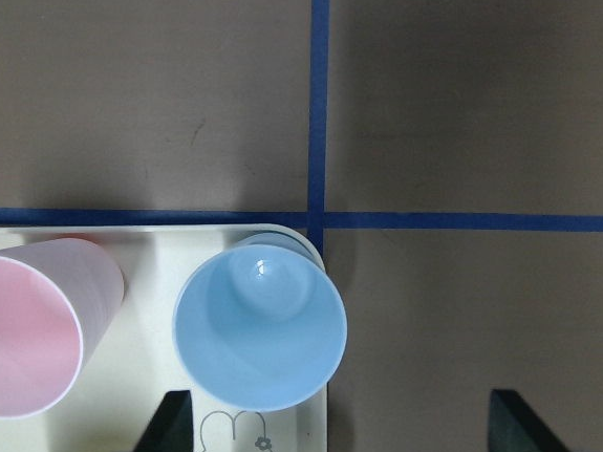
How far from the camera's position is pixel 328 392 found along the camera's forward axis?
12.38 inches

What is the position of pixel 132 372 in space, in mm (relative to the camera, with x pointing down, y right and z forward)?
(93, -107, 309)

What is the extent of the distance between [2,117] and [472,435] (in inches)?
13.79

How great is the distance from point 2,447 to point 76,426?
50mm

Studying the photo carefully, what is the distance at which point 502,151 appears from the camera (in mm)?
286

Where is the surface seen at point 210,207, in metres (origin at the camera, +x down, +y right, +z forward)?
(-0.011, -0.055, 0.292)

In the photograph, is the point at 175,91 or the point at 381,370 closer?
the point at 175,91

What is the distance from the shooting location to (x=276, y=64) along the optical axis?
0.907ft

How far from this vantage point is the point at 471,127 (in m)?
0.283

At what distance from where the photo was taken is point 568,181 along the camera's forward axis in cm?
28.9

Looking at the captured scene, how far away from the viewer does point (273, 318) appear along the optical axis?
300mm

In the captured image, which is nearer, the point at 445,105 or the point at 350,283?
the point at 445,105

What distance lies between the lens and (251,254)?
0.965 feet

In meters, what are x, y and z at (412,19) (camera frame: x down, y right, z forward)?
(-0.116, 0.062, 0.272)

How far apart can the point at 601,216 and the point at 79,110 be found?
316mm

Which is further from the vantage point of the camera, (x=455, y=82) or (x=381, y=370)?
(x=381, y=370)

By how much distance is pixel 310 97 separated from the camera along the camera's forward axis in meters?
0.280

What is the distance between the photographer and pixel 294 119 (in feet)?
0.925

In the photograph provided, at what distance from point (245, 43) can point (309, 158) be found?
74mm

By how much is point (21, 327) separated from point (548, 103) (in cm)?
32.6

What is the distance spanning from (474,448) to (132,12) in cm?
34.2
